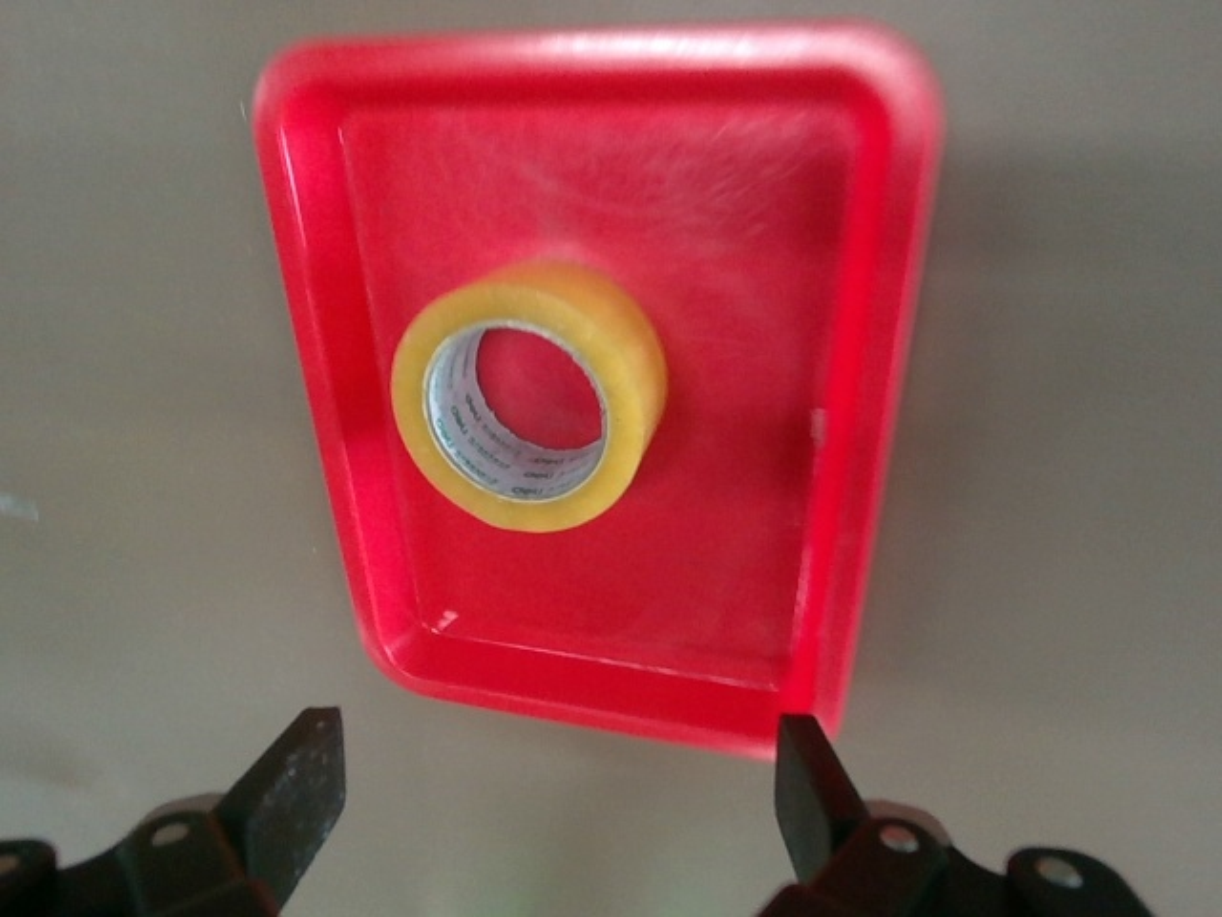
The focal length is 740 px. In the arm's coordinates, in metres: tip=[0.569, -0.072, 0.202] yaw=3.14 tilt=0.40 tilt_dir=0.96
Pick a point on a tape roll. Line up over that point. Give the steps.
Tape roll: at (524, 486)
Spot straight below the gripper: (689, 410)
Error right in the picture ≈ -0.070 m
Error up in the picture ≈ -0.029 m
Picture right, in the arm's axes = (cos(yaw), sin(yaw)) = (cos(3.14), sin(3.14)) = (-1.000, 0.002)
Picture up, in the arm's axes = (-sin(yaw), cos(yaw)) = (-0.002, -1.000)
Move = error right · picture right + error up · picture up = -0.070 · (-1.000, 0.002) + (-0.029) · (-0.002, -1.000) = (0.070, 0.029) m
New position = tip + move = (0.569, -0.072) + (0.070, 0.029) = (0.639, -0.043) m
Distance to move = √(0.070² + 0.029²) = 0.076 m
Lined up before moving (within 0.02 m)? 0.076 ≥ 0.02, so no
